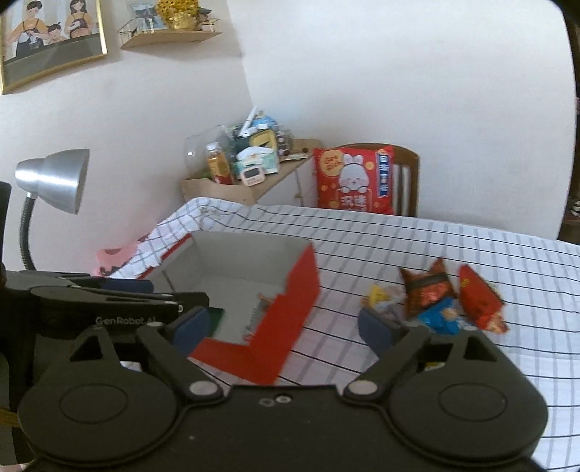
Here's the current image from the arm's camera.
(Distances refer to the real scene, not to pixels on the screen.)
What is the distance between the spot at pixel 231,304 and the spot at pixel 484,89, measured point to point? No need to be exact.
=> Roughly 117 centimeters
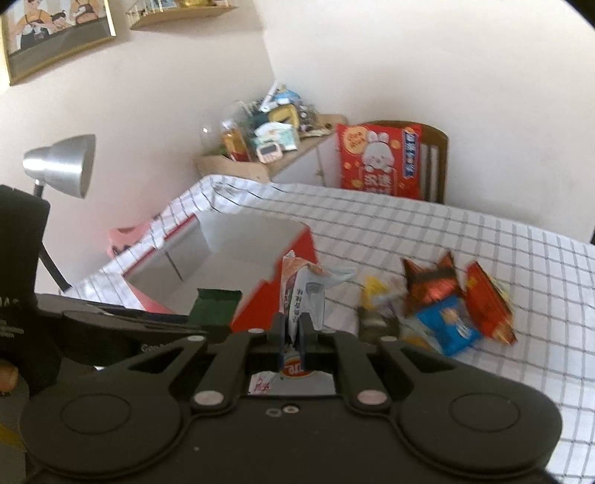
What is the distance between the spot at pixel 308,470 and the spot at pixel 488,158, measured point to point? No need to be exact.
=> Roughly 122 centimeters
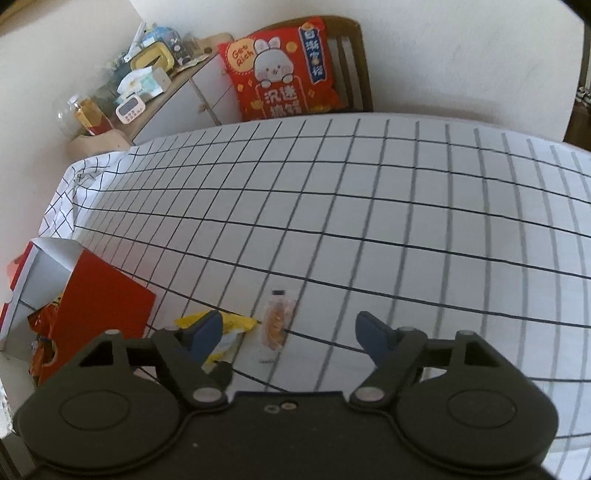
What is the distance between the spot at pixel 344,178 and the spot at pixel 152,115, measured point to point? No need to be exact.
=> Roughly 57 centimeters
